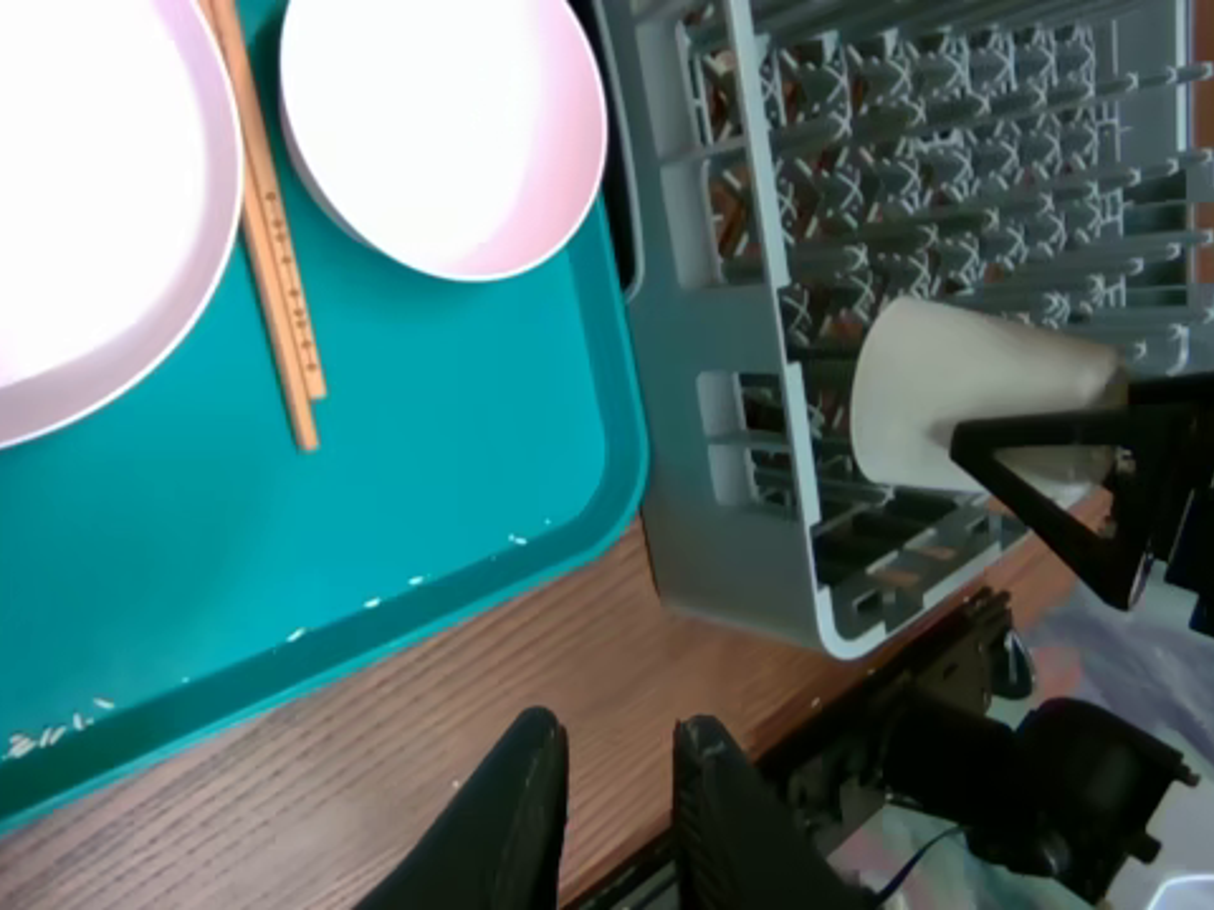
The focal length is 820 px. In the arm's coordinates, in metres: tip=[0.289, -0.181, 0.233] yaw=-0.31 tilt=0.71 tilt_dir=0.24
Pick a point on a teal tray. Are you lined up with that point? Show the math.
Teal tray: pixel (110, 559)
Where the gripper would land if lowered vertically: (213, 490)
Gap right in the picture ≈ -0.033 m
Gap up in the picture ≈ -0.021 m
Picture right, in the arm's axes = (cos(yaw), sin(yaw)) = (cos(-0.31), sin(-0.31)) = (0.952, -0.305)
Picture up, in the arm's axes = (-sin(yaw), cos(yaw)) = (0.305, 0.952)
Move = gap right × picture right + gap up × picture up = -0.033 × (0.952, -0.305) + (-0.021) × (0.305, 0.952) = (-0.038, -0.010) m
Target = tip + move = (0.289, -0.181) + (-0.038, -0.010) = (0.251, -0.191) m
Distance to move = √((-0.038)² + (-0.010)²) = 0.039 m
Lined up (within 0.02 m)? 0.039 ≥ 0.02, so no
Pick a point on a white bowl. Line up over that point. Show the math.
White bowl: pixel (443, 89)
Where the gripper would land if lowered vertically: (213, 490)
Gap right in the picture ≈ 0.083 m
Gap up in the picture ≈ 0.150 m
Picture right, in the arm's axes = (cos(yaw), sin(yaw)) = (cos(-0.31), sin(-0.31)) = (0.952, -0.305)
Picture up, in the arm's axes = (-sin(yaw), cos(yaw)) = (0.305, 0.952)
Move = gap right × picture right + gap up × picture up = 0.083 × (0.952, -0.305) + 0.150 × (0.305, 0.952) = (0.125, 0.117) m
Target = tip + move = (0.289, -0.181) + (0.125, 0.117) = (0.414, -0.064) m
Distance to move = √(0.125² + 0.117²) = 0.171 m
Lined up before the move (within 0.02 m)? 0.171 ≥ 0.02, so no
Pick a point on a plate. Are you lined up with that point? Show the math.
Plate: pixel (26, 150)
Where the gripper would land if lowered vertically: (213, 490)
Gap right in the picture ≈ -0.049 m
Gap up in the picture ≈ 0.108 m
Picture right, in the arm's axes = (cos(yaw), sin(yaw)) = (cos(-0.31), sin(-0.31)) = (0.952, -0.305)
Picture up, in the arm's axes = (-sin(yaw), cos(yaw)) = (0.305, 0.952)
Move = gap right × picture right + gap up × picture up = -0.049 × (0.952, -0.305) + 0.108 × (0.305, 0.952) = (-0.014, 0.118) m
Target = tip + move = (0.289, -0.181) + (-0.014, 0.118) = (0.275, -0.063) m
Distance to move = √((-0.014)² + 0.118²) = 0.119 m
Lined up (within 0.02 m)? 0.119 ≥ 0.02, so no
